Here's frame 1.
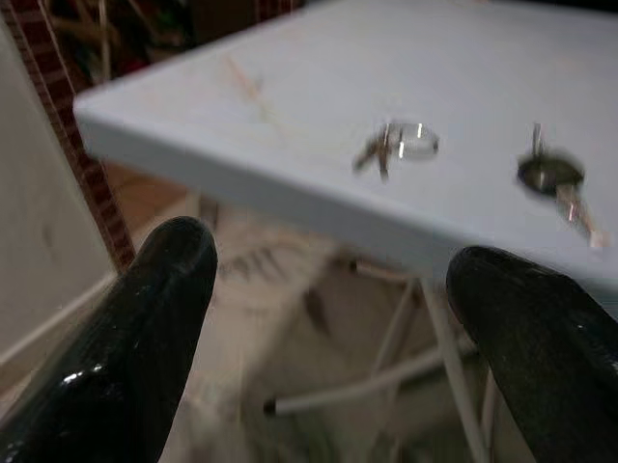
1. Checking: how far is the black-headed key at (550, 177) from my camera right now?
approximately 0.246 m
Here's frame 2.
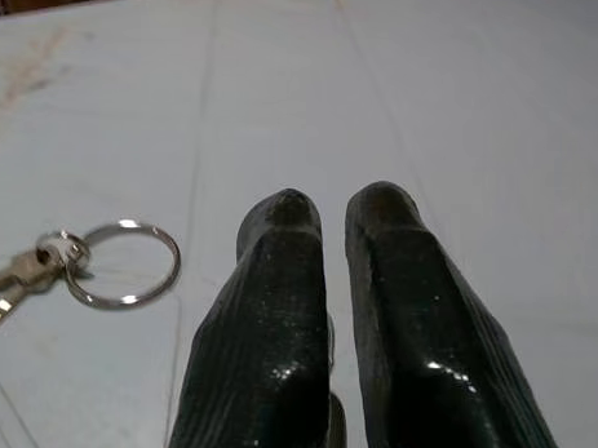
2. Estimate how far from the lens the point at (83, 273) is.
approximately 0.201 m
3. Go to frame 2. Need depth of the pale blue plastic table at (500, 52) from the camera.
approximately 0.438 m
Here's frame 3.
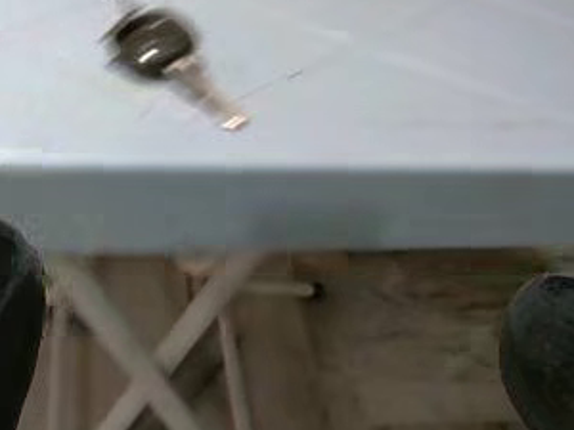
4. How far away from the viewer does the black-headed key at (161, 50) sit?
approximately 0.326 m
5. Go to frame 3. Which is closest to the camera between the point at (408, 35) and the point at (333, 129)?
the point at (333, 129)
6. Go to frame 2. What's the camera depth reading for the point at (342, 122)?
approximately 0.311 m
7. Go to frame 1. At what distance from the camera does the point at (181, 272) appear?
approximately 0.076 m
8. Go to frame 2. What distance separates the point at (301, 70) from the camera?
approximately 0.362 m
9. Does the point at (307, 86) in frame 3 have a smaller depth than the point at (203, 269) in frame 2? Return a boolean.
false
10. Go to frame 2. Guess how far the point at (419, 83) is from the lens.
approximately 0.367 m
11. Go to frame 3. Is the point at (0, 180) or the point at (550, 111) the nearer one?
the point at (0, 180)
